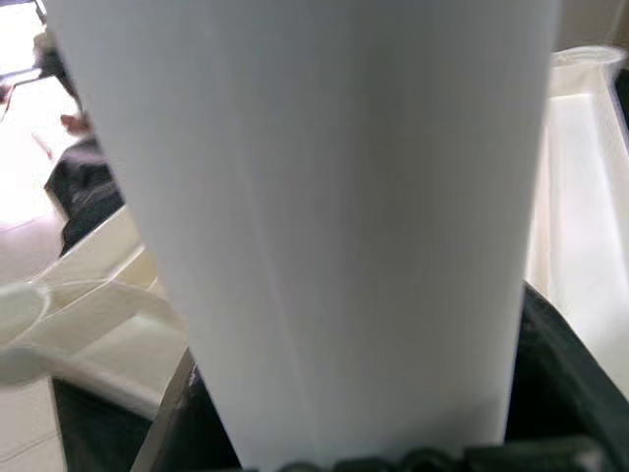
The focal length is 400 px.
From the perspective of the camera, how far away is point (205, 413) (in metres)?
0.06

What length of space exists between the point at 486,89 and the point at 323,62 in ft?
0.06

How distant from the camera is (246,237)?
0.05m

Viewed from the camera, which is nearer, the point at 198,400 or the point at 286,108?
the point at 286,108

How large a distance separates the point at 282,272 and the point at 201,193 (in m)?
0.01

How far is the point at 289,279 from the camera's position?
0.164ft

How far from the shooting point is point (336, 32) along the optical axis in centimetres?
3.9

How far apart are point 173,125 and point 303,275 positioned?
23mm

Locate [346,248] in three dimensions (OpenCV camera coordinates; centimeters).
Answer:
(0.4, 0.2, 4.8)

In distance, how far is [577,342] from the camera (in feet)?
0.21

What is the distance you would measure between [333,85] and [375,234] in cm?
1.8

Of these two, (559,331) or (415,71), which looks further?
(559,331)

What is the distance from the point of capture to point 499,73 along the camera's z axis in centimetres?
4.4

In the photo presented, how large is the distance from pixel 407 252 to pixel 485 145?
1.6 centimetres

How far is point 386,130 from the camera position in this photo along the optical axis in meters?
0.04

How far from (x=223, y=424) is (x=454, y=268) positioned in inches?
1.67

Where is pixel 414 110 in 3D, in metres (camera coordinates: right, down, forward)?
(0.011, -0.013, 0.043)

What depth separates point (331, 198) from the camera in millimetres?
45

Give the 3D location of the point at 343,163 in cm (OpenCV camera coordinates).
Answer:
(0.3, -0.7, 4.4)

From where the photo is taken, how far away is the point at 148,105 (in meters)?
0.04
